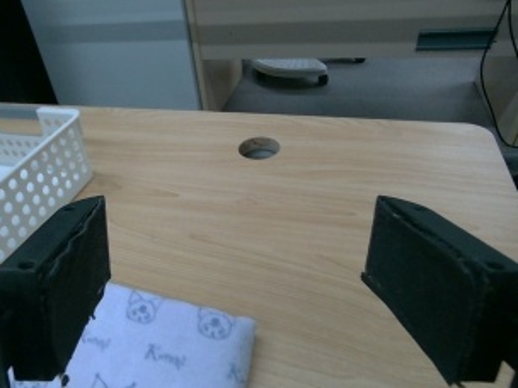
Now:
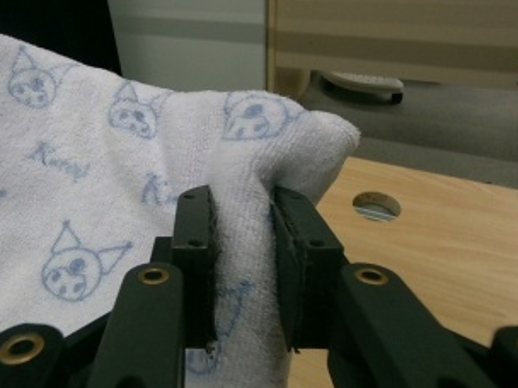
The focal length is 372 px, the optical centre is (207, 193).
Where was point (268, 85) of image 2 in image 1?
[198, 81]
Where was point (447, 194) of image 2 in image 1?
[320, 131]
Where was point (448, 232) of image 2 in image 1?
[318, 159]
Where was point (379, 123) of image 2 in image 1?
[308, 104]
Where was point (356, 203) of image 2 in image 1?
[243, 149]
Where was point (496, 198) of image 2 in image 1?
[361, 127]
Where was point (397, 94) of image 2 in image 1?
[323, 76]
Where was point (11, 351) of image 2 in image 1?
on the gripper
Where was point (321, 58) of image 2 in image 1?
[242, 47]
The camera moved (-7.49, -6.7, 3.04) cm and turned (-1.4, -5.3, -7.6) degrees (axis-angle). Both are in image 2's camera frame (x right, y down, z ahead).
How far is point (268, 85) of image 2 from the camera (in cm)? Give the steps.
Same point in image 1: (198, 81)
Lens distortion: small
Without the rotation = (198, 81) rotated by (1.4, 5.3, 7.6) degrees = (248, 73)
Parallax in x = 248 − 268 = -20 px
Pixels from centre = 248 − 207 = 41 px
Depth = (focal length × move right − pixels from centre × move ahead) / parallax = (372 × (-7.49) − 41 × 3.04) / (-20) = (-2786.28 − 124.64) / (-20) = -2910.92 / (-20) = 145.5 cm
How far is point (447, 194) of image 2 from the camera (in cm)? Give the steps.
Same point in image 1: (320, 131)
Lens distortion: small
Without the rotation = (320, 131) rotated by (1.4, 5.3, 7.6) degrees = (367, 138)
Parallax in x = 367 − 447 = -80 px
Pixels from centre = 367 − 207 = 160 px
Depth = (focal length × move right − pixels from centre × move ahead) / parallax = (372 × (-7.49) − 160 × 3.04) / (-80) = (-2786.28 − 486.4) / (-80) = -3272.68 / (-80) = 40.9 cm
